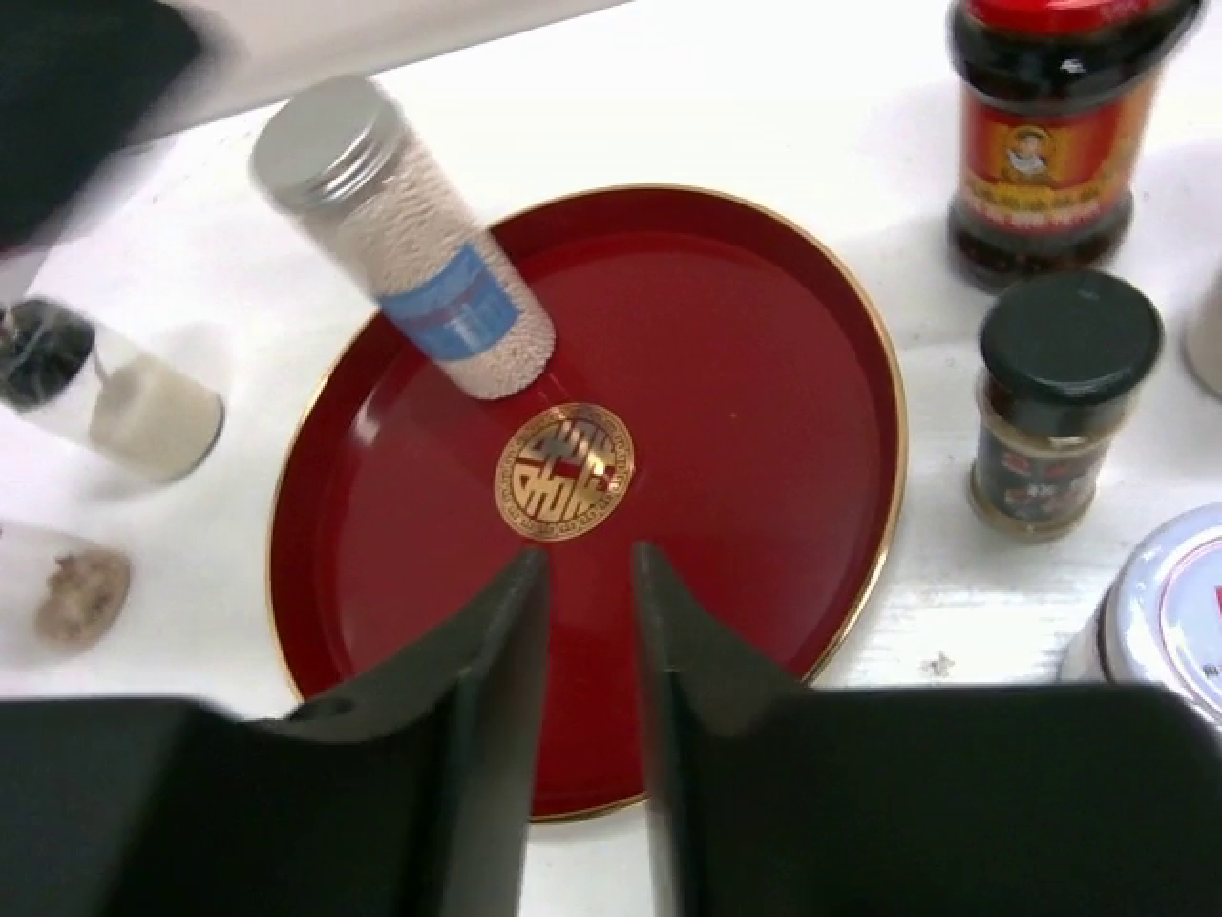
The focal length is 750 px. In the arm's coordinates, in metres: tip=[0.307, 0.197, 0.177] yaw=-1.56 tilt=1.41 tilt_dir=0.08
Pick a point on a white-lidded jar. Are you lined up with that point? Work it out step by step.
White-lidded jar: pixel (1152, 631)
Going straight down, the gripper lands at: (761, 716)
Offset right in the image ≈ 0.107 m
Offset up in the image ≈ -0.008 m, after correcting for the viewing angle (in raw pixels, the point is above the landing spot)
Image right, in the arm's axes = (cos(yaw), sin(yaw)) = (cos(-1.56), sin(-1.56)) = (0.011, -1.000)
Image up, in the arm's axes = (-sin(yaw), cos(yaw)) = (1.000, 0.011)
Move = offset right × image right + offset up × image up = 0.107 × (0.011, -1.000) + (-0.008) × (1.000, 0.011) = (-0.007, -0.107) m
Target = tip + move = (0.307, 0.197) + (-0.007, -0.107) = (0.300, 0.090) m
Distance to move = √((-0.007)² + (-0.107)²) = 0.107 m
Lined up (within 0.02 m)? 0.107 ≥ 0.02, so no
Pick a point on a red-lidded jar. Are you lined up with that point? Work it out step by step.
Red-lidded jar: pixel (1058, 75)
Going straight down, the gripper lands at: (761, 716)
Offset right in the image ≈ 0.129 m
Offset up in the image ≈ 0.148 m
Image right, in the arm's axes = (cos(yaw), sin(yaw)) = (cos(-1.56), sin(-1.56)) = (0.011, -1.000)
Image up, in the arm's axes = (-sin(yaw), cos(yaw)) = (1.000, 0.011)
Move = offset right × image right + offset up × image up = 0.129 × (0.011, -1.000) + 0.148 × (1.000, 0.011) = (0.149, -0.127) m
Target = tip + move = (0.307, 0.197) + (0.149, -0.127) = (0.456, 0.070) m
Distance to move = √(0.149² + (-0.127)²) = 0.196 m
Lined up (within 0.02 m)? 0.196 ≥ 0.02, so no
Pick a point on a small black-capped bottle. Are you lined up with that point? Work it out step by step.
Small black-capped bottle: pixel (1072, 342)
Going straight down, the gripper lands at: (761, 716)
Offset right in the image ≈ 0.109 m
Offset up in the image ≈ 0.062 m
Image right, in the arm's axes = (cos(yaw), sin(yaw)) = (cos(-1.56), sin(-1.56)) = (0.011, -1.000)
Image up, in the arm's axes = (-sin(yaw), cos(yaw)) = (1.000, 0.011)
Move = offset right × image right + offset up × image up = 0.109 × (0.011, -1.000) + 0.062 × (1.000, 0.011) = (0.063, -0.108) m
Target = tip + move = (0.307, 0.197) + (0.063, -0.108) = (0.370, 0.089) m
Distance to move = √(0.063² + (-0.108)²) = 0.125 m
Lined up (within 0.02 m)? 0.125 ≥ 0.02, so no
